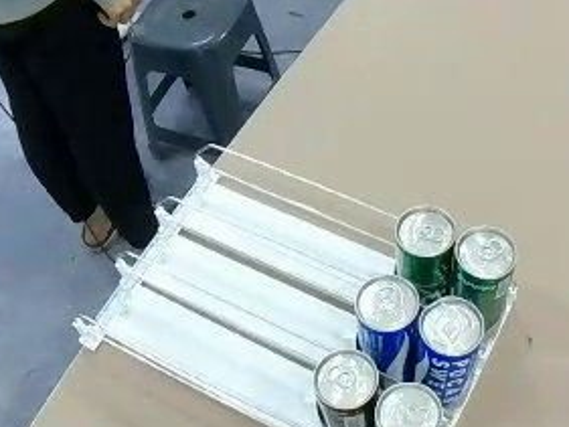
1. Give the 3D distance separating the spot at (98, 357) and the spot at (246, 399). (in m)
0.169 m
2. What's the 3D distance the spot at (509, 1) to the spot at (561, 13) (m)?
0.076 m
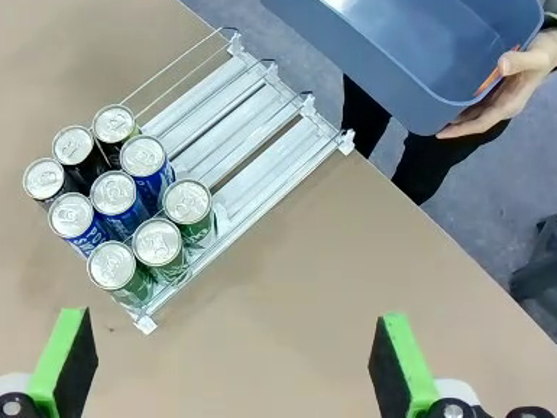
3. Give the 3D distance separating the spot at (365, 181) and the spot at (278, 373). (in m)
0.283 m
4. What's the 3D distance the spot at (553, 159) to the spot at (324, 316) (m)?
1.512 m
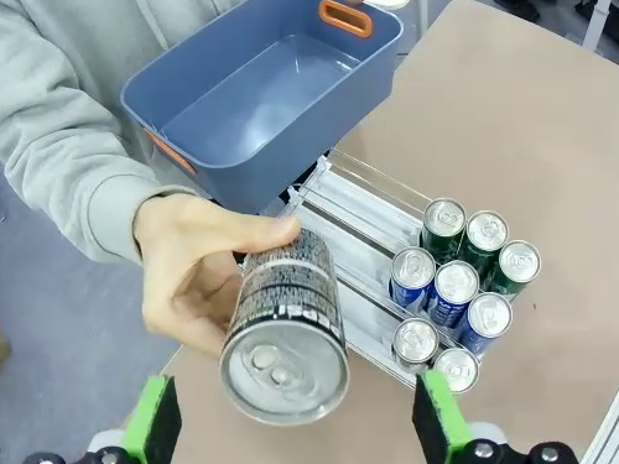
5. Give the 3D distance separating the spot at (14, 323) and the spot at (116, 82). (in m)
1.802 m
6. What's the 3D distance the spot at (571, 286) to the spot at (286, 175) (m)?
0.462 m
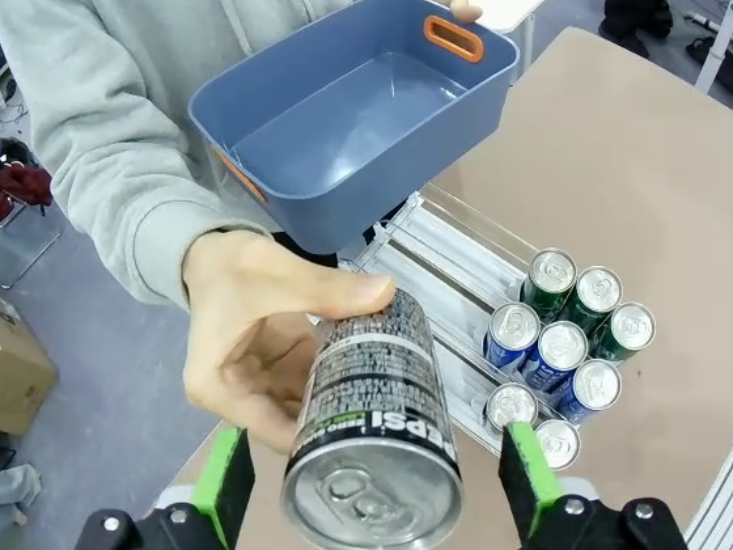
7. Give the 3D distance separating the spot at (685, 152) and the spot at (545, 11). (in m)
1.941 m
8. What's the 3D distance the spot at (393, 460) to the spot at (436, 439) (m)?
0.014 m
